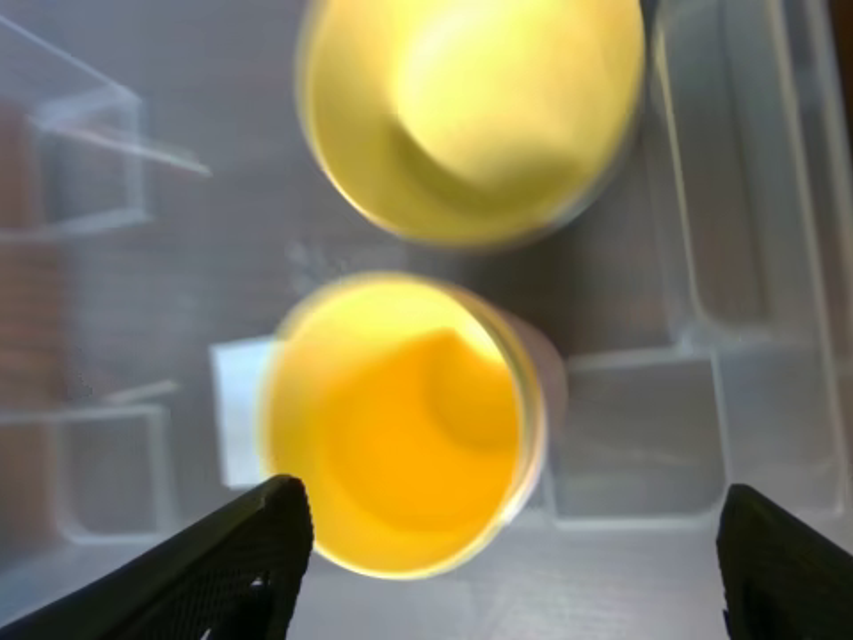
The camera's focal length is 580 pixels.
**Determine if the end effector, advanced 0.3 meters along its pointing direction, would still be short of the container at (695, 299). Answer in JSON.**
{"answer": false}

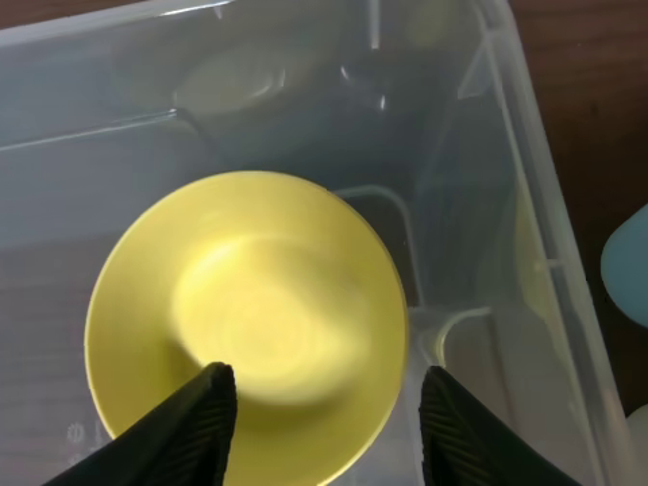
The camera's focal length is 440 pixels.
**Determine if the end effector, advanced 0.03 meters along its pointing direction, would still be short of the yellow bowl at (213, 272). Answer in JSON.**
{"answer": true}

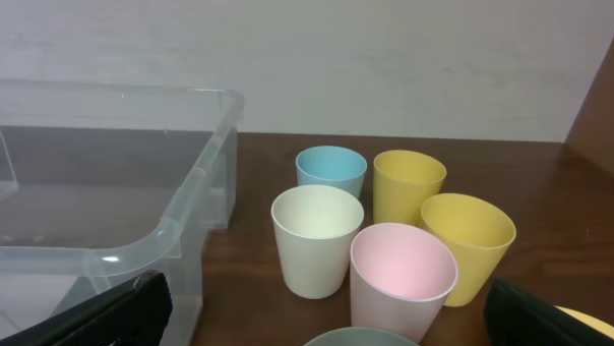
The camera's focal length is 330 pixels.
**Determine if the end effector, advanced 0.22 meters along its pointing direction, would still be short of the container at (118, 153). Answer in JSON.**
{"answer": true}

